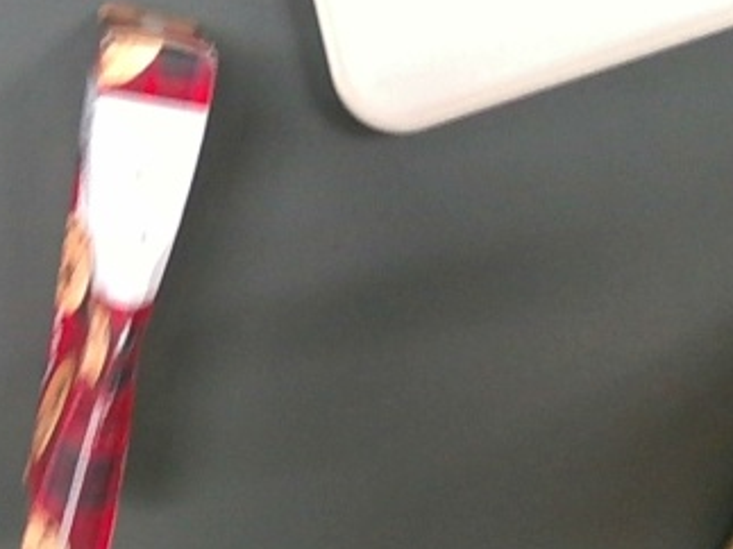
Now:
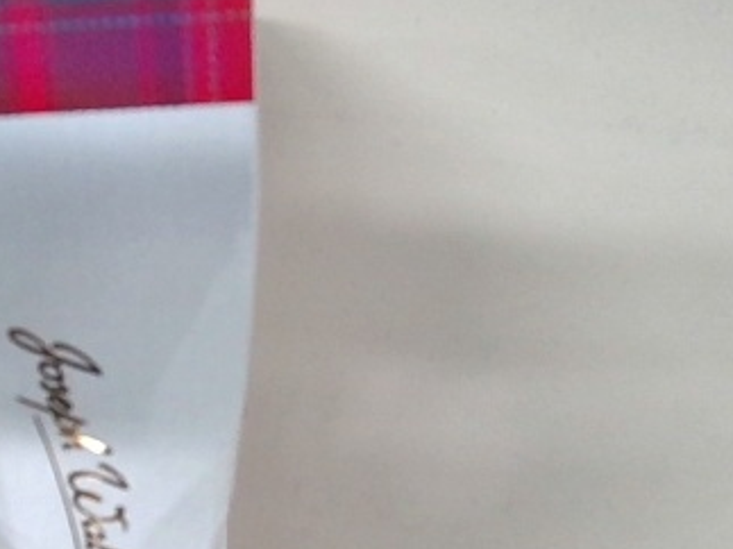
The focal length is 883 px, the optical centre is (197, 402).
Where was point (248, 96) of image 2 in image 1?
moved
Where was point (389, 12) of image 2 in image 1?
out of view
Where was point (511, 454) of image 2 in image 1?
out of view
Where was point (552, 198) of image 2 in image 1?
out of view
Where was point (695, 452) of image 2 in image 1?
out of view
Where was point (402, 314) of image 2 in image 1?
out of view
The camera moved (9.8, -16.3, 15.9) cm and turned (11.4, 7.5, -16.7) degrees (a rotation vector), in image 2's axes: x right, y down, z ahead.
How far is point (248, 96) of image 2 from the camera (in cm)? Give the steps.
Same point in image 1: it moved, so can't triangulate
Depth by eye ~ 8.8 cm
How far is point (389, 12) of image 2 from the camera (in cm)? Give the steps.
Same point in image 1: out of view, so can't triangulate
Depth by eye ~ 19.9 cm
